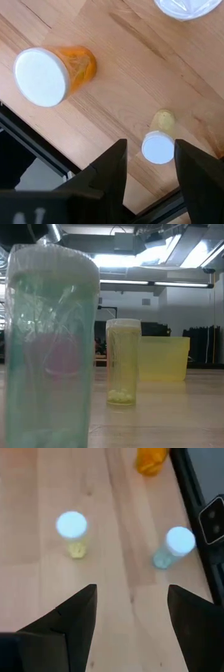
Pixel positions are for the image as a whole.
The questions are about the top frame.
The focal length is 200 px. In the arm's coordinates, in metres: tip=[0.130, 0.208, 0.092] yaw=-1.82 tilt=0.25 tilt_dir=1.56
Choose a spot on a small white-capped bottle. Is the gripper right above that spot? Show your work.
Small white-capped bottle: pixel (159, 142)
Where the gripper would land: (169, 91)
Error right in the picture ≈ -0.001 m
Error up in the picture ≈ -0.021 m
Picture right, in the arm's axes = (cos(yaw), sin(yaw)) = (cos(-1.82), sin(-1.82)) = (-0.247, -0.969)
Picture up, in the arm's axes = (-sin(yaw), cos(yaw)) = (0.969, -0.247)
Move = error right × picture right + error up × picture up = -0.001 × (-0.247, -0.969) + (-0.021) × (0.969, -0.247) = (-0.020, 0.006) m
New position = tip + move = (0.130, 0.208) + (-0.020, 0.006) = (0.110, 0.214) m
Distance to move = √((-0.020)² + 0.006²) = 0.021 m
Lined up (within 0.02 m)? 0.021 ≥ 0.02, so no
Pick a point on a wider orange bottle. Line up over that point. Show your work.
Wider orange bottle: pixel (52, 72)
Where the gripper would land: (169, 91)
Error right in the picture ≈ -0.078 m
Error up in the picture ≈ 0.030 m
Picture right, in the arm's axes = (cos(yaw), sin(yaw)) = (cos(-1.82), sin(-1.82)) = (-0.247, -0.969)
Picture up, in the arm's axes = (-sin(yaw), cos(yaw)) = (0.969, -0.247)
Move = error right × picture right + error up × picture up = -0.078 × (-0.247, -0.969) + 0.030 × (0.969, -0.247) = (0.048, 0.068) m
New position = tip + move = (0.130, 0.208) + (0.048, 0.068) = (0.178, 0.276) m
Distance to move = √(0.048² + 0.068²) = 0.083 m
Lined up already (within 0.02 m)? 0.083 ≥ 0.02, so no
